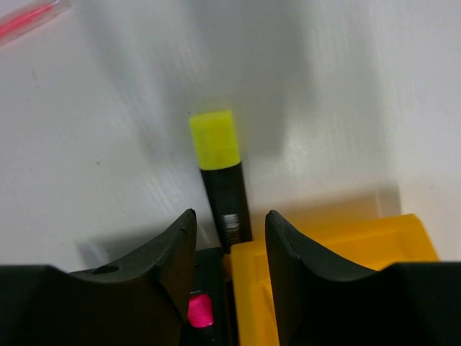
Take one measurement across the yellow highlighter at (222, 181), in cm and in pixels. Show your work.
True size ≈ 2.5 cm
Edge pixels: (204, 185), (242, 178)
Size in the image = √((242 - 204)² + (185 - 178)²) = 39 px
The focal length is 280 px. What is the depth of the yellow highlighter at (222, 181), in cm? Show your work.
Depth = focal length × true size / size in the image = 280 × 2.5 / 39 = 17.9 cm
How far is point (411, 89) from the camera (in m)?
0.165
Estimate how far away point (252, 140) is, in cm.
18.3
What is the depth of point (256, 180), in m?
0.195
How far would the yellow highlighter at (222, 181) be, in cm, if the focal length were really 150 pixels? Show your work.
Depth = focal length × true size / size in the image = 150 × 2.5 / 39 = 9.6 cm
